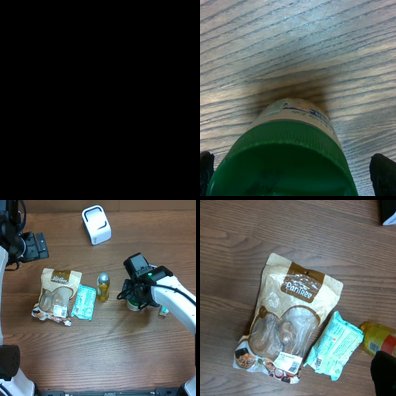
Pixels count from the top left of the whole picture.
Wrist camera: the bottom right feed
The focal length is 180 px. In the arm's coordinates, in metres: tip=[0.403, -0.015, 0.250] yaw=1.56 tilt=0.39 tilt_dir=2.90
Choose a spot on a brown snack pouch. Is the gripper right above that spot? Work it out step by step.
Brown snack pouch: at (289, 320)
Spot straight below the gripper: (265, 307)
Error right in the image ≈ 0.045 m
Error up in the image ≈ -0.026 m
Image right, in the arm's axes = (cos(yaw), sin(yaw)) = (cos(1.56), sin(1.56)) = (0.011, 1.000)
Image up, in the arm's axes = (-sin(yaw), cos(yaw)) = (-1.000, 0.011)
Move = error right × image right + error up × image up = 0.045 × (0.011, 1.000) + (-0.026) × (-1.000, 0.011) = (0.026, 0.045) m
Goal = tip + move = (0.403, -0.015) + (0.026, 0.045) = (0.429, 0.030) m
Length of the move = √(0.026² + 0.045²) = 0.052 m
Lined up (within 0.02 m)? 0.052 ≥ 0.02, so no
